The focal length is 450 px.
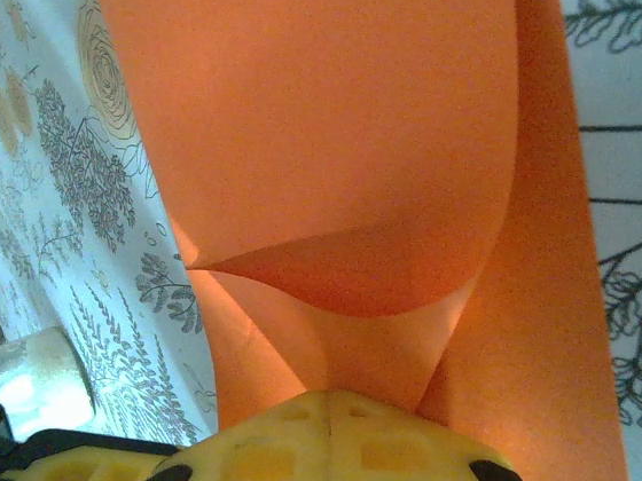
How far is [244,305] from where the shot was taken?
4.20 inches

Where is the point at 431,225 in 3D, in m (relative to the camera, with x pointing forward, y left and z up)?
(0.067, -0.016, 0.002)

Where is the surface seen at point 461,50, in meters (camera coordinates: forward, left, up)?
(0.055, -0.017, 0.024)

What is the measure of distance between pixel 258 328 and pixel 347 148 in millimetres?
52

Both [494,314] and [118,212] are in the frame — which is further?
[118,212]

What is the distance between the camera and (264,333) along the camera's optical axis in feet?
0.342

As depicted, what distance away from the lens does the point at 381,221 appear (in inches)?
2.87

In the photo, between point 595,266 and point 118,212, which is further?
point 118,212

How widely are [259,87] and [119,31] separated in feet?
0.175

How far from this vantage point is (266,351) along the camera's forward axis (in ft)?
0.348

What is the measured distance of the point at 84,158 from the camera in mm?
159

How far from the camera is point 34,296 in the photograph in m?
0.306

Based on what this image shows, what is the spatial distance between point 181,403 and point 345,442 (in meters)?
0.110

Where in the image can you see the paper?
[333,140]

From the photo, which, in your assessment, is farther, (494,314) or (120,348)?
(120,348)

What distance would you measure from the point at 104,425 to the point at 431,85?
0.283m

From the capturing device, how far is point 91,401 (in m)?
0.263

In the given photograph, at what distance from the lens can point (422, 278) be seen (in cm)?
7.1
